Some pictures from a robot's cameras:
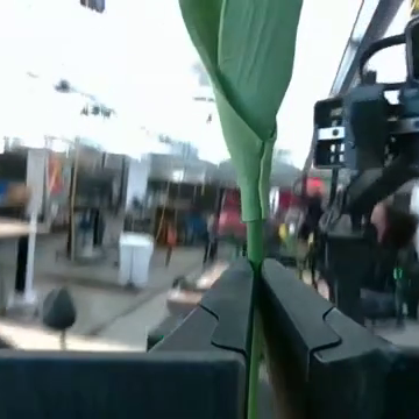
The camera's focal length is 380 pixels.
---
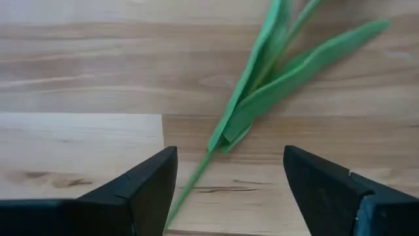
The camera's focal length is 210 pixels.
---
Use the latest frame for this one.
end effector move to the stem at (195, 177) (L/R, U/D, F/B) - Left 0.9 inches; down 1.3 inches; forward 1.0 inches
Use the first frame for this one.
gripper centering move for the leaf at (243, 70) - Left 0.2 inches; up 2.2 inches
